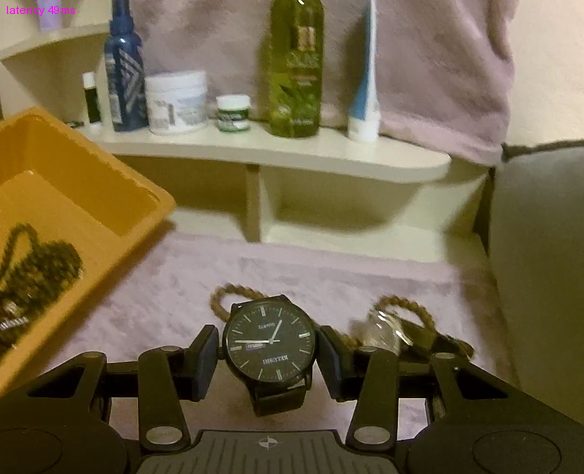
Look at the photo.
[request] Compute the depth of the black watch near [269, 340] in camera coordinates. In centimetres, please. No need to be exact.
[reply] 13
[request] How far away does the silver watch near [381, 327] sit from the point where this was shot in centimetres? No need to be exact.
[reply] 22
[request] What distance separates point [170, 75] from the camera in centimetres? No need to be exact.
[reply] 33
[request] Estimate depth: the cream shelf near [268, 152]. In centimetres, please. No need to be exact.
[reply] 29
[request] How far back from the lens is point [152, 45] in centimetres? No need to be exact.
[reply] 33
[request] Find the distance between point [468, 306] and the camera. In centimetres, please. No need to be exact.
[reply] 28
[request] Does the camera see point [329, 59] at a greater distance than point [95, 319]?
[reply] yes
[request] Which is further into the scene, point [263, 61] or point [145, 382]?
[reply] point [263, 61]
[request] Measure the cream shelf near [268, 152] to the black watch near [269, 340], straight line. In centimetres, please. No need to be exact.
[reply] 20
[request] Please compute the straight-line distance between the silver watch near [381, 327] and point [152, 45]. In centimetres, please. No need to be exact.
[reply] 37
